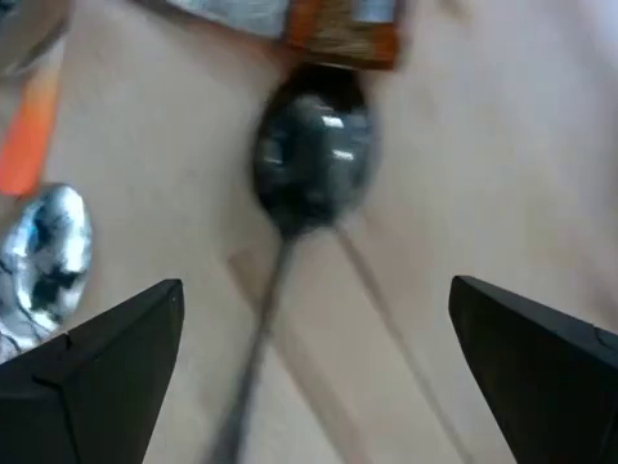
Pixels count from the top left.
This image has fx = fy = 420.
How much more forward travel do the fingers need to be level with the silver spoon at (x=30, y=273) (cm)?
Around 4.1 cm.

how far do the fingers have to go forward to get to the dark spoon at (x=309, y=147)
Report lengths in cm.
Around 5.6 cm.

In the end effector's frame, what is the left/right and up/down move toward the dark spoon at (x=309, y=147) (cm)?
Left by 0.3 cm, then up by 3.0 cm.

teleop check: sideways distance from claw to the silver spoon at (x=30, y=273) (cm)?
Left by 10.5 cm.

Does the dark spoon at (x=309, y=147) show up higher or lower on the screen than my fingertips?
Higher.

